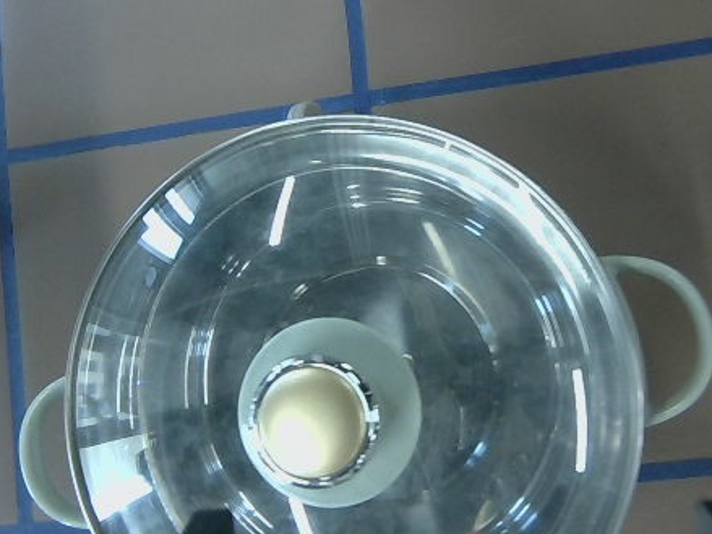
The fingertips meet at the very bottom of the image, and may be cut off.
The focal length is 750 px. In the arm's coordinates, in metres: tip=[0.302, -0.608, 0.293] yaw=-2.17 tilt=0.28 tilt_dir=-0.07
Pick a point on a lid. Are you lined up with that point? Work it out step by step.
Lid: at (351, 336)
Where the gripper would land: (489, 430)
Error right in the image ≈ -0.050 m
Error up in the image ≈ 0.041 m
Image right, in the arm's axes = (cos(yaw), sin(yaw)) = (cos(-2.17), sin(-2.17)) = (-0.564, -0.826)
Image up, in the arm's axes = (-sin(yaw), cos(yaw)) = (0.826, -0.564)
Move = error right · image right + error up · image up = -0.050 · (-0.564, -0.826) + 0.041 · (0.826, -0.564) = (0.062, 0.018) m
New position = tip + move = (0.302, -0.608) + (0.062, 0.018) = (0.364, -0.590) m
Distance to move = √(0.062² + 0.018²) = 0.065 m
Lined up (within 0.02 m)? 0.065 ≥ 0.02, so no
